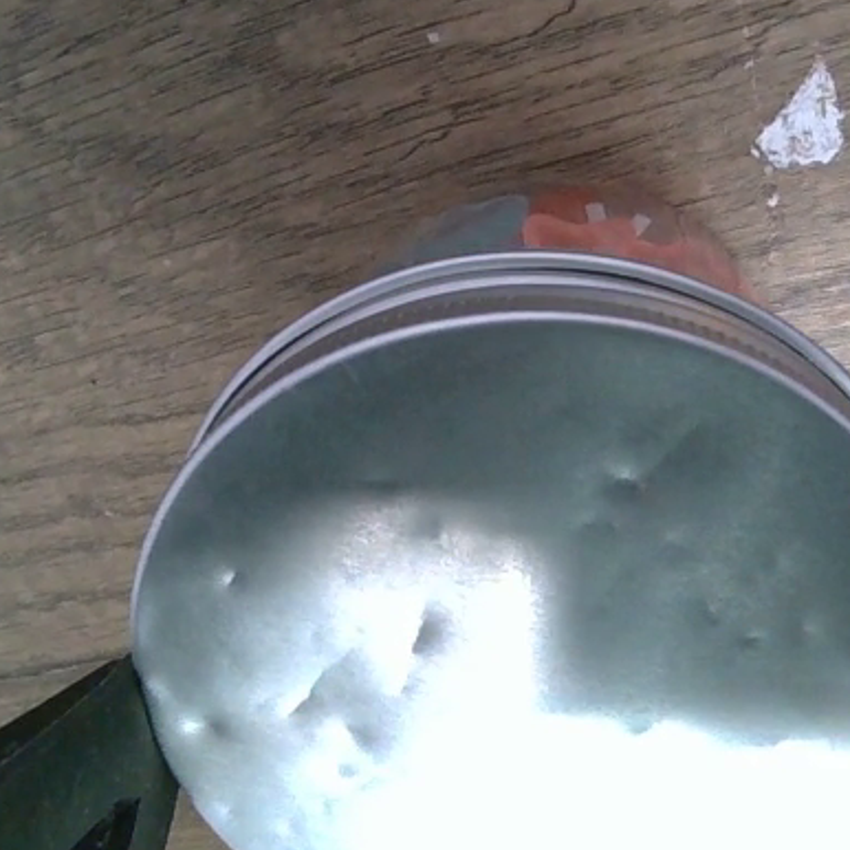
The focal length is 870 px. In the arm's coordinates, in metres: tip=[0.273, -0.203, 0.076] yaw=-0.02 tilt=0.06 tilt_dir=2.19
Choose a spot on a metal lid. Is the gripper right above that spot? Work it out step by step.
Metal lid: pixel (553, 582)
Where the gripper would land: (545, 702)
Offset right in the image ≈ 0.002 m
Offset up in the image ≈ 0.024 m
Image right, in the arm's axes = (cos(yaw), sin(yaw)) = (cos(-0.02), sin(-0.02)) = (1.000, -0.020)
Image up, in the arm's axes = (-sin(yaw), cos(yaw)) = (0.020, 1.000)
Move = offset right · image right + offset up · image up = 0.002 · (1.000, -0.020) + 0.024 · (0.020, 1.000) = (0.002, 0.024) m
New position = tip + move = (0.273, -0.203) + (0.002, 0.024) = (0.275, -0.179) m
Length of the move = √(0.002² + 0.024²) = 0.024 m
Lined up (within 0.02 m)? 0.024 ≥ 0.02, so no
